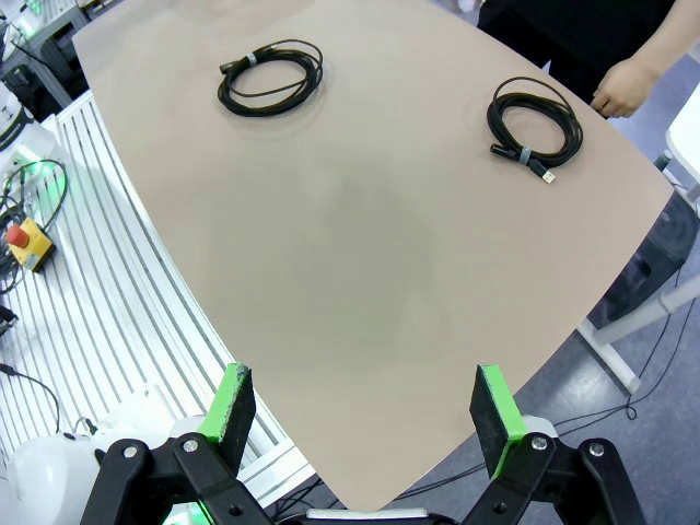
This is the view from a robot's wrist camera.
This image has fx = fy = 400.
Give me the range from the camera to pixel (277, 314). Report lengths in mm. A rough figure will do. 407 mm.
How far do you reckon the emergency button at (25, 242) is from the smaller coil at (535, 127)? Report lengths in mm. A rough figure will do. 891 mm.
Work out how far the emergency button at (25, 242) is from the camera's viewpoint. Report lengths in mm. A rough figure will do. 571 mm.
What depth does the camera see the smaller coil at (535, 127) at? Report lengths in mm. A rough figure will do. 478 mm.
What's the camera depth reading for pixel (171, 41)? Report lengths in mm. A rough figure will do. 622 mm.
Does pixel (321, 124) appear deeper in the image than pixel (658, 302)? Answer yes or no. No.
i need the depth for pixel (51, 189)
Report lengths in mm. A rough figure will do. 700 mm.
